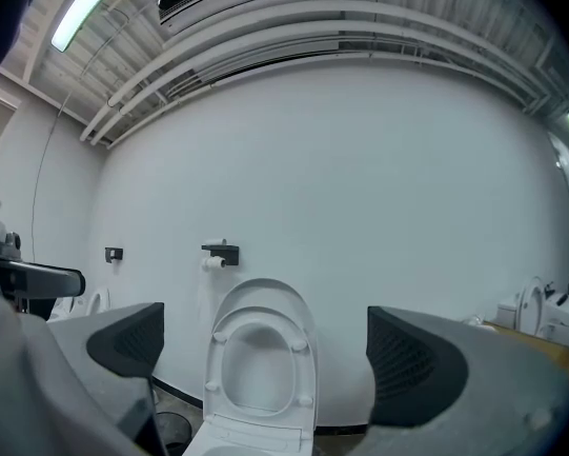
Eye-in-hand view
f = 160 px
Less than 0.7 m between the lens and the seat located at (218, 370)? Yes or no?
Yes
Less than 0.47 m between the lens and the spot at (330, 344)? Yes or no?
No
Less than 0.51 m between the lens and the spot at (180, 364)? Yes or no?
No
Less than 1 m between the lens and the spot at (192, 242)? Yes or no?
Yes
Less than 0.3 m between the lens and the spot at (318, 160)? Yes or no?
No
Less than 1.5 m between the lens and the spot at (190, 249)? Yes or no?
Yes
